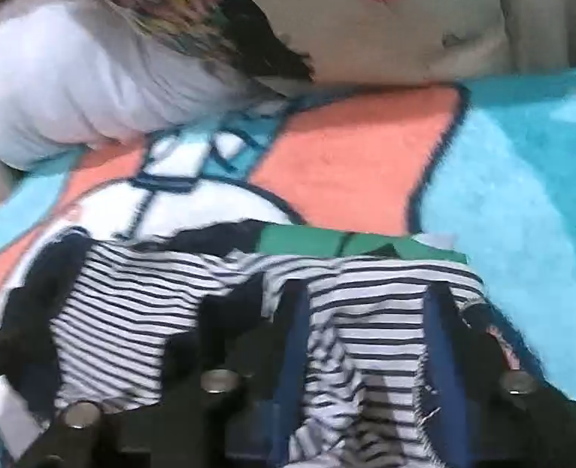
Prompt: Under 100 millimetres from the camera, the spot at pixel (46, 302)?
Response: No

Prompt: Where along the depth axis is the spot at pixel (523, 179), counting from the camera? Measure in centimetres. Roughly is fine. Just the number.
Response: 22

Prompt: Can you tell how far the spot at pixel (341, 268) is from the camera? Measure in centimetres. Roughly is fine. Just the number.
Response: 20

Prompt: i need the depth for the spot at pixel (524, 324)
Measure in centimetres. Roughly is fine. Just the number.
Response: 17

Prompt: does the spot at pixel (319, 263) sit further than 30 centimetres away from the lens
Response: No

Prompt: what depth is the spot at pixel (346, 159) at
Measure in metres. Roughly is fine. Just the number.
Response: 0.29

